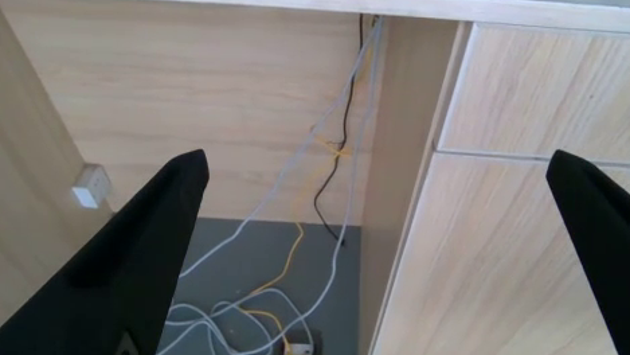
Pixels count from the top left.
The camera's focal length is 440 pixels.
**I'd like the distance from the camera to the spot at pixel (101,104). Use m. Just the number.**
1.132

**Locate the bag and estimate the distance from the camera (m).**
not in frame

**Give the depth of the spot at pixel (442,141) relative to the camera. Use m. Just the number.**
0.365

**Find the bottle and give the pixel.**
not in view

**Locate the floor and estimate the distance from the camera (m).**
(269,322), 1.214 m

